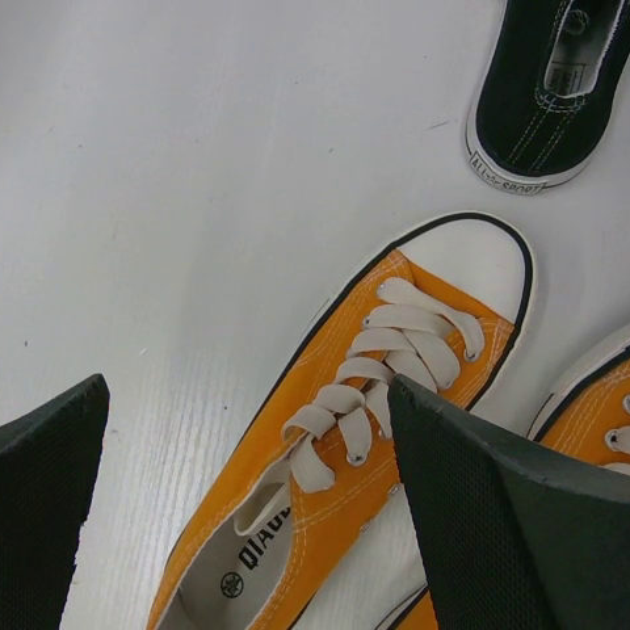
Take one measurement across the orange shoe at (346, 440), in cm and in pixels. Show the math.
Real size ≈ 7.0 cm
Edges: (277, 383), (398, 484)
Size in the image = √((398 - 277)² + (484 - 383)²) = 158 px
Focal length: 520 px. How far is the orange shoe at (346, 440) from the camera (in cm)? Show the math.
Depth = focal length × real size / size in the image = 520 × 7.0 / 158 = 23.0 cm
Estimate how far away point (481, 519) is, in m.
0.090
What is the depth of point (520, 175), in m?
0.251
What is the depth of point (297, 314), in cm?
28.6
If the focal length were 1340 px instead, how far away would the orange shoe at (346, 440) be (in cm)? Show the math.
Depth = focal length × real size / size in the image = 1340 × 7.0 / 158 = 59.4 cm
